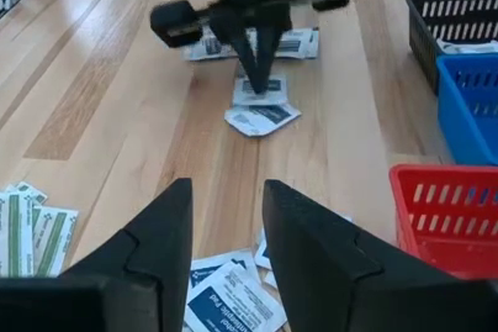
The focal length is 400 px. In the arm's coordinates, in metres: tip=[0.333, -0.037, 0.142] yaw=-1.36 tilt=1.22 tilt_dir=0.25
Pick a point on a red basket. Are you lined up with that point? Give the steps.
Red basket: at (489, 219)
Where the gripper would land if lowered vertically: below the picture
Gap right in the picture: about 0.154 m
Gap up in the picture: about 0.071 m
Picture right, in the arm's axes = (cos(yaw), sin(yaw)) = (cos(-1.36), sin(-1.36)) = (0.209, -0.978)
Picture up, in the arm's axes = (-sin(yaw), cos(yaw)) = (0.978, 0.209)
Move = gap right * picture right + gap up * picture up = 0.154 * (0.209, -0.978) + 0.071 * (0.978, 0.209) = (0.102, -0.136) m
Target = tip + move = (0.333, -0.037) + (0.102, -0.136) = (0.435, -0.173) m
Distance to move = sqrt(0.102^2 + (-0.136)^2) = 0.170 m
Lined up (within 0.02 m)? 0.170 >= 0.02, so no
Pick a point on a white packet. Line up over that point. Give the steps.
White packet: at (257, 120)
Where the gripper would land if lowered vertically: below the picture
Gap right in the picture: about 0.033 m
Gap up in the picture: about 0.204 m
Picture right, in the arm's axes = (cos(yaw), sin(yaw)) = (cos(-1.36), sin(-1.36)) = (0.209, -0.978)
Picture up, in the arm's axes = (-sin(yaw), cos(yaw)) = (0.978, 0.209)
Move = gap right * picture right + gap up * picture up = 0.033 * (0.209, -0.978) + 0.204 * (0.978, 0.209) = (0.206, 0.010) m
Target = tip + move = (0.333, -0.037) + (0.206, 0.010) = (0.539, -0.027) m
Distance to move = sqrt(0.206^2 + 0.010^2) = 0.206 m
Lined up before moving (within 0.02 m)? 0.206 >= 0.02, so no
